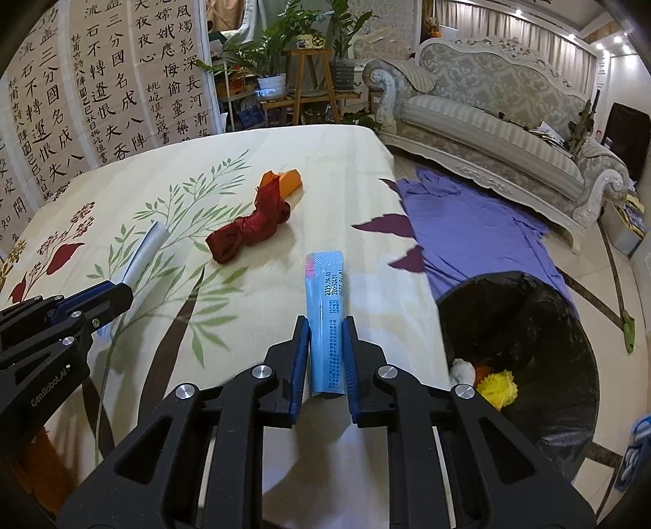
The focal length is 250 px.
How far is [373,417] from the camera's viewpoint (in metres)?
0.065

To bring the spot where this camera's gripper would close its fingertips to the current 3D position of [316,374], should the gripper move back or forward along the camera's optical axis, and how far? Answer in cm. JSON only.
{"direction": "back", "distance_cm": 2.2}

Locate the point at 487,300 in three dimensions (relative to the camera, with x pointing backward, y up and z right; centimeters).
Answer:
(-24.9, -4.4, 19.0)

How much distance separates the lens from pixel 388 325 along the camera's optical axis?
136 mm

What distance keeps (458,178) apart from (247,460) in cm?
174.7

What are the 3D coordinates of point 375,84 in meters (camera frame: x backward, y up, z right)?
(-1.345, 1.193, 0.331)

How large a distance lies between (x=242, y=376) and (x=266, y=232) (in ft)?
0.387

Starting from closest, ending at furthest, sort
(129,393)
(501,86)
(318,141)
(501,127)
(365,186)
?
(129,393)
(365,186)
(318,141)
(501,127)
(501,86)

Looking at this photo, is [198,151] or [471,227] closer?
[198,151]

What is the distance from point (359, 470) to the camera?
0.085 metres

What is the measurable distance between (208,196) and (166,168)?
5.90 inches

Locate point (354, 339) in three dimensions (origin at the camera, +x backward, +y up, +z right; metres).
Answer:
(-0.101, -0.031, 0.012)

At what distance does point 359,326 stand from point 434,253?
3.224 feet

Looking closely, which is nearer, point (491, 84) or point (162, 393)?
point (162, 393)

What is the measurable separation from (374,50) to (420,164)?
84.99 inches

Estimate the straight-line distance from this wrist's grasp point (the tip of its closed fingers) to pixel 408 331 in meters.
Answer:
0.045

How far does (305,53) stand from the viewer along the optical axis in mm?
924

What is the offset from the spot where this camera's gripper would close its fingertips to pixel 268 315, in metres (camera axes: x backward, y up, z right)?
(-0.013, 0.006, -0.035)

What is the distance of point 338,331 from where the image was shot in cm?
12.1

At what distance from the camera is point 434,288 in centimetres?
89.1

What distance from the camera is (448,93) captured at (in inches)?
58.31

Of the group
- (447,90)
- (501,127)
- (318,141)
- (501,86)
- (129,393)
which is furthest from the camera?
(447,90)

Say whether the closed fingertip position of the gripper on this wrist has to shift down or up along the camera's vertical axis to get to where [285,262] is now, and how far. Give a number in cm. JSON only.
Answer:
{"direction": "up", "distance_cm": 3.7}

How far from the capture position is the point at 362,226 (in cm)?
19.0

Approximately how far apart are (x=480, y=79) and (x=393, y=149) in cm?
99.4

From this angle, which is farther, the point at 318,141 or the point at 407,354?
the point at 318,141

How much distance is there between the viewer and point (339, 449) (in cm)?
9.3
